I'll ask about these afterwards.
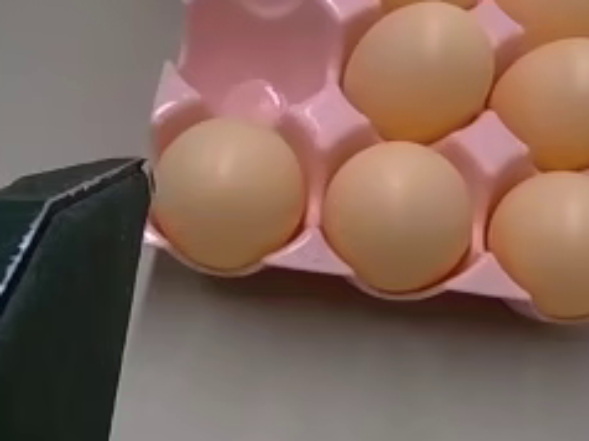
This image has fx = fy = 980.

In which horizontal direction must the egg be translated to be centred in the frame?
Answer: left
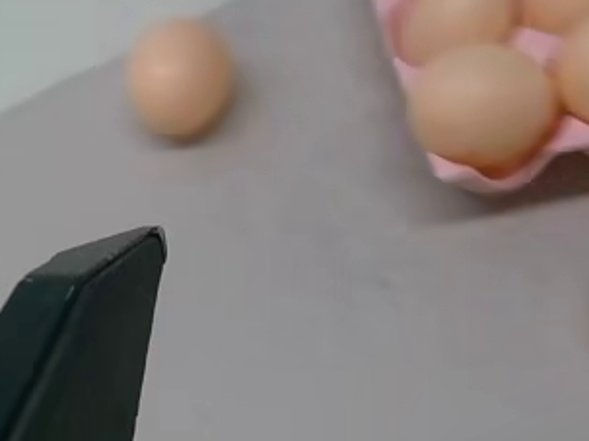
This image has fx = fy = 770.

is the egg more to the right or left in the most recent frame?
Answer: left
